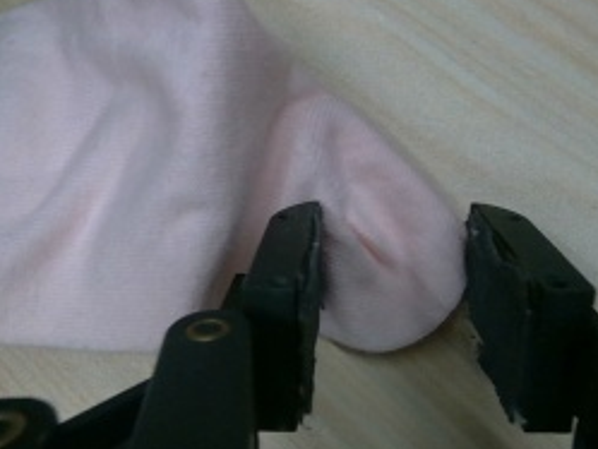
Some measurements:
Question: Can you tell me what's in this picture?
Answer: A black gripper has its jaws open around the rounded end of a pale pink piece of fabric lying on a light surface with a wood-like grain.

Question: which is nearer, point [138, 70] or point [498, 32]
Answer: It looks like point [138, 70] is nearer.

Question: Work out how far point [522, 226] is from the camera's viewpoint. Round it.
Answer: 0.08 m or so.

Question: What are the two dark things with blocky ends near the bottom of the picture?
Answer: They are the jaws of a gripper.

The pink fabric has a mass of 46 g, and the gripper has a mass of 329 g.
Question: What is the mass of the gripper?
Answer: The gripper has a mass of 329 g.

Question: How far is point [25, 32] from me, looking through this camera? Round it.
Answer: Around 0.11 m.

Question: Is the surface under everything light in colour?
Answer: Yes, it is a light, wood-like colour.

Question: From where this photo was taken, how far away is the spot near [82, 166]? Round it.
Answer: Maybe 0.09 m.

